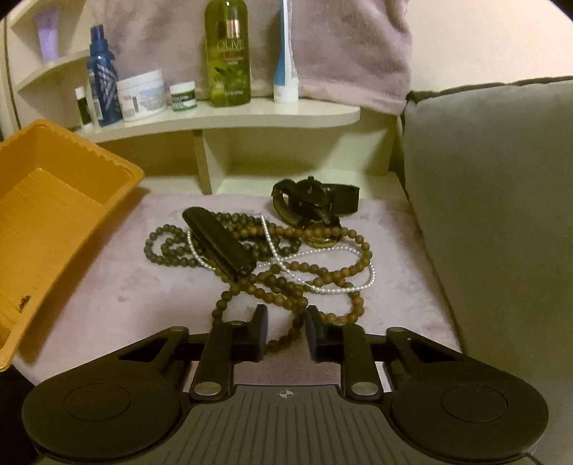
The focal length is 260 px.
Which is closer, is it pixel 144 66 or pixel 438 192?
pixel 438 192

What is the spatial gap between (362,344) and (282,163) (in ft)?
1.018

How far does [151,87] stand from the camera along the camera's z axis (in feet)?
0.805

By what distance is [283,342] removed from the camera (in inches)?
6.30

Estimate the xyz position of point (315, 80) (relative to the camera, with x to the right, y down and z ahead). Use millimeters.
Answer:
(36, -184, 259)

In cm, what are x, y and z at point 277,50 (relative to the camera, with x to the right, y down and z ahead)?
(-0.7, -21.5, 23.9)

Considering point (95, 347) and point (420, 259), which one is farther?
point (420, 259)

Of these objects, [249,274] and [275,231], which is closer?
[249,274]

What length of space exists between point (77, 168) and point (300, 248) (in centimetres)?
29.3

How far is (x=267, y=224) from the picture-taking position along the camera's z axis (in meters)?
0.237

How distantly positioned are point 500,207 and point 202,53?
1.101 feet

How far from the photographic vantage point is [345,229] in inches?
8.56

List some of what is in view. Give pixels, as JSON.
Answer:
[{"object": "wooden bead necklace", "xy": [287, 282]}]

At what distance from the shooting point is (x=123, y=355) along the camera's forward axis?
64 mm

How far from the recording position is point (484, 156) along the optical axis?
13.8cm

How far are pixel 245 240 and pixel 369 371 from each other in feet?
0.575

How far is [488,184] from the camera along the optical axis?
5.28 inches

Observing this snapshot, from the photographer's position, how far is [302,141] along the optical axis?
329 mm
